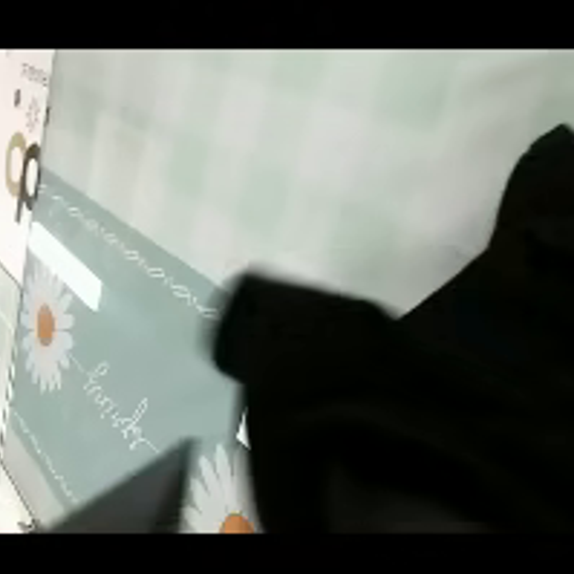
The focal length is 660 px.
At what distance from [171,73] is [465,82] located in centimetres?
21.6

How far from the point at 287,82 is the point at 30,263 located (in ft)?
1.200

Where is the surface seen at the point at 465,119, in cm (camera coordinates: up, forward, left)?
(6.4, 26.1, -6.8)

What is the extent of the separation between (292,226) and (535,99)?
131 mm

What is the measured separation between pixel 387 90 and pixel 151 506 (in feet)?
0.696

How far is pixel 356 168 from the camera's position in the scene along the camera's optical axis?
303mm

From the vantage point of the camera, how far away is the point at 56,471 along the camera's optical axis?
57.1 centimetres

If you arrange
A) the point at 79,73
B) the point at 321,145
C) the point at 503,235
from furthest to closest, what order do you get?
the point at 79,73
the point at 321,145
the point at 503,235

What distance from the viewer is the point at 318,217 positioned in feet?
1.054

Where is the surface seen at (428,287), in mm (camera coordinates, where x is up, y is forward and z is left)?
(0, 273, -57)

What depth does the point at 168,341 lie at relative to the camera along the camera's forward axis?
426mm

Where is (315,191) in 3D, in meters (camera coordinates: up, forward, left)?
(0.046, 0.323, -0.014)

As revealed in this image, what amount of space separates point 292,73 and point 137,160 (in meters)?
0.158

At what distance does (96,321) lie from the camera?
0.503 metres

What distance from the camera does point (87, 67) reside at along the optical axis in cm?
50.6

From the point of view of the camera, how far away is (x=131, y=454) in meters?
0.468

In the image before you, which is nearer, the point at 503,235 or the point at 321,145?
the point at 503,235

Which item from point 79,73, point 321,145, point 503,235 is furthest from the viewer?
point 79,73

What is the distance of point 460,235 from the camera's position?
0.861 ft

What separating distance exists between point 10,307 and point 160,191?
0.304 metres

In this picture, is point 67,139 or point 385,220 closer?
point 385,220

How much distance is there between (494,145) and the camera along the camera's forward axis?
0.252m

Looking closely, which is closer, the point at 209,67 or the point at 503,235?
the point at 503,235
